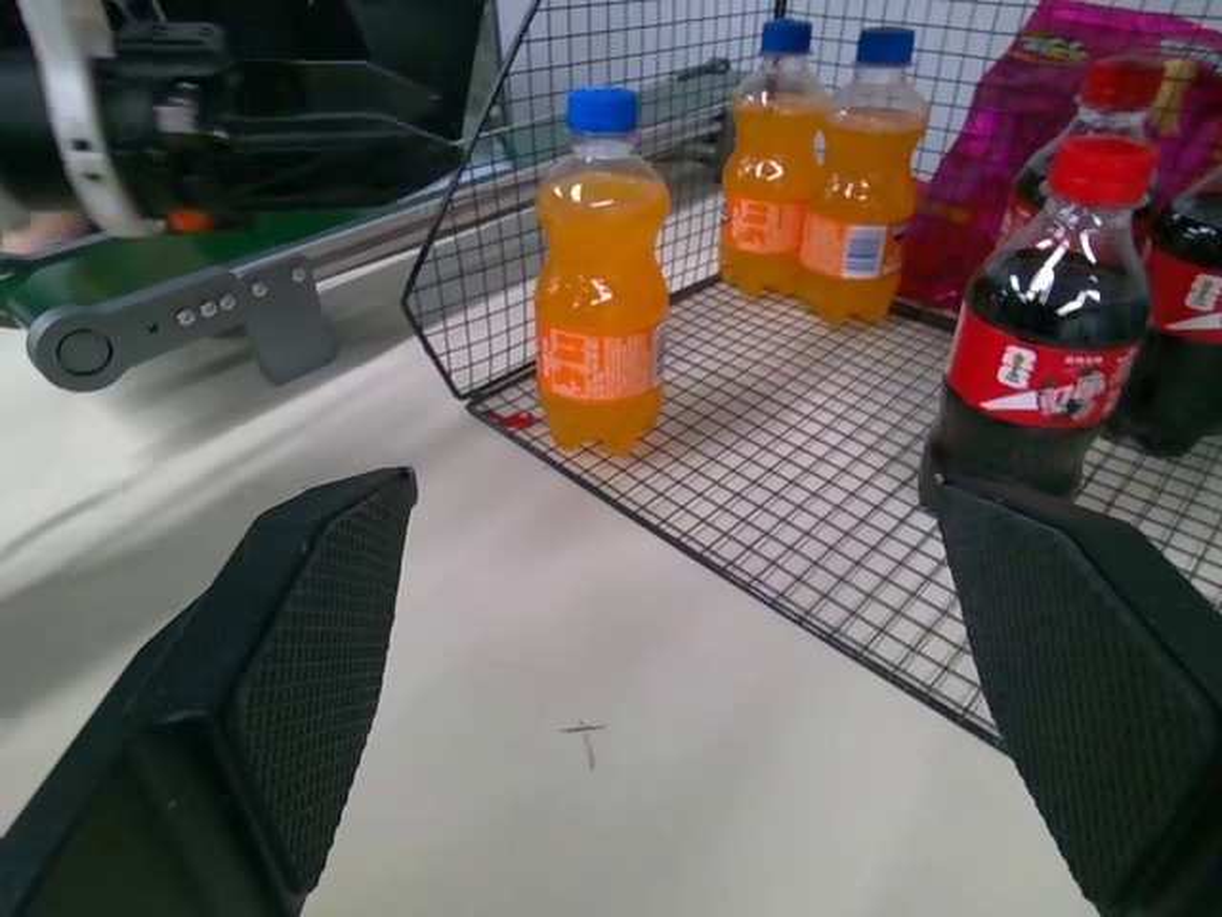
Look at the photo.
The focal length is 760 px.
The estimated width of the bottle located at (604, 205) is 5 centimeters.
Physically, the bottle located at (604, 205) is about 15 centimeters in length.
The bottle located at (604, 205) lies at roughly 31 centimeters from the camera.
